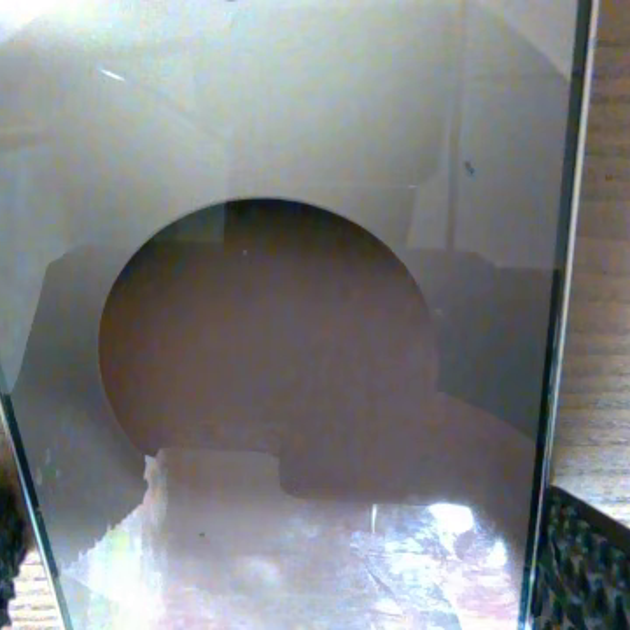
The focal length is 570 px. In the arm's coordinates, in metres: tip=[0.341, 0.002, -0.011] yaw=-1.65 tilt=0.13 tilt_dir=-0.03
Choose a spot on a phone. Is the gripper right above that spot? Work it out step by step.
Phone: at (258, 182)
Where the gripper would land: (278, 517)
Error right in the picture: about -0.002 m
Error up in the picture: about 0.055 m
Picture right, in the arm's axes = (cos(yaw), sin(yaw)) = (cos(-1.65), sin(-1.65)) = (-0.079, -0.997)
Picture up, in the arm's axes = (-sin(yaw), cos(yaw)) = (0.997, -0.079)
Move = error right * picture right + error up * picture up = -0.002 * (-0.079, -0.997) + 0.055 * (0.997, -0.079) = (0.055, -0.002) m
Goal = tip + move = (0.341, 0.002) + (0.055, -0.002) = (0.396, 0.000) m
Length of the move = sqrt(0.055^2 + (-0.002)^2) = 0.055 m
Lined up (within 0.02 m)? 0.055 >= 0.02, so no
